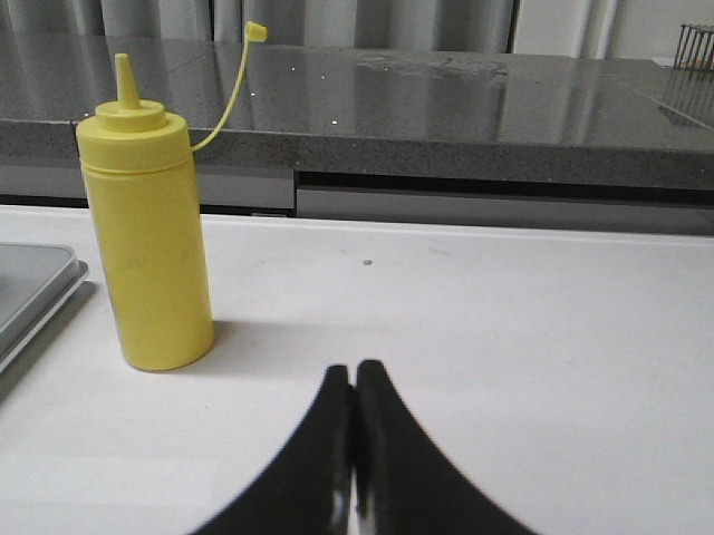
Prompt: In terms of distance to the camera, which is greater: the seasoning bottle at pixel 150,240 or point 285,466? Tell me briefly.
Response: The seasoning bottle at pixel 150,240 is further away.

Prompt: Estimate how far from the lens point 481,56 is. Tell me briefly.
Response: Point 481,56 sits about 1035 mm away.

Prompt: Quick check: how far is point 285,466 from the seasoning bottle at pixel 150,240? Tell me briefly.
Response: approx 254 mm

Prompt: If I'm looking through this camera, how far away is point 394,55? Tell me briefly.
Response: Point 394,55 sits about 1016 mm away.

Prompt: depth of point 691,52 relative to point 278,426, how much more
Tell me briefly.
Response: The gap is 665 mm.

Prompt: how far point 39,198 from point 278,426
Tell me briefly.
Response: Straight line: 446 mm.

